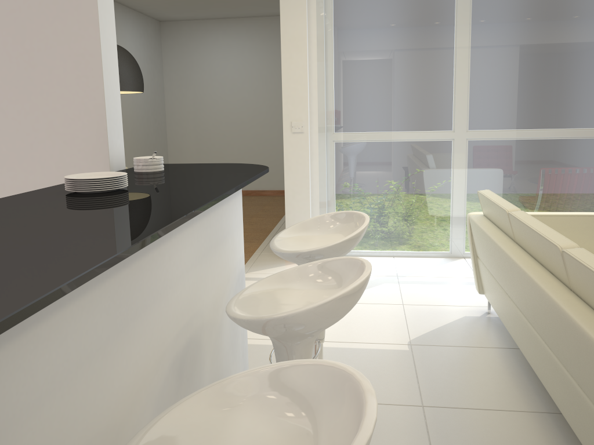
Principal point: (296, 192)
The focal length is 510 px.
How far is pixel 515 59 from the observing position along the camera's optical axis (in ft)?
15.9

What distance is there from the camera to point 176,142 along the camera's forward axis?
9588 mm

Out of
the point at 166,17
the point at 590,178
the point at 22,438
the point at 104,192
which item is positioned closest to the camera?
the point at 22,438

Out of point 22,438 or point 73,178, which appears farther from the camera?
point 73,178

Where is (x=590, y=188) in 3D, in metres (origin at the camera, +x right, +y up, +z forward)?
(2.81, 0.04, 4.92)

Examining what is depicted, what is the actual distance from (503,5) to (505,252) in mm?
3061

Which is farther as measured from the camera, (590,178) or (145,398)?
(590,178)

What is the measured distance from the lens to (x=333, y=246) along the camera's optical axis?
6.76 ft

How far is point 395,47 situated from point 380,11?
365 mm

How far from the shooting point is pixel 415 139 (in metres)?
5.06

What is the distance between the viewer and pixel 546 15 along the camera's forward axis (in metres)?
4.74

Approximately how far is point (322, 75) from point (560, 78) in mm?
2223

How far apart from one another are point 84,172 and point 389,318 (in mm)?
2316

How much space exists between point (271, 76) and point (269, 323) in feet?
26.9

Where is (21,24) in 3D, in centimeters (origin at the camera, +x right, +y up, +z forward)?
(-127, 77, 237)

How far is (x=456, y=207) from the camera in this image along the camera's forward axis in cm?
510

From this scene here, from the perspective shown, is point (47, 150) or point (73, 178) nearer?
point (73, 178)

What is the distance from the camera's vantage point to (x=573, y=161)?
4.91m

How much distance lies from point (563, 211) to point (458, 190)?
101 centimetres

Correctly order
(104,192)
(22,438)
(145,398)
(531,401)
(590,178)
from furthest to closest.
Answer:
1. (590,178)
2. (531,401)
3. (104,192)
4. (145,398)
5. (22,438)

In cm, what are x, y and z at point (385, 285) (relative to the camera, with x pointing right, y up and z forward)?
(76, -80, 440)

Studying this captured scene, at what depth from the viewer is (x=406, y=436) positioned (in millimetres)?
2340

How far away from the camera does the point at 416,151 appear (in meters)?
5.08
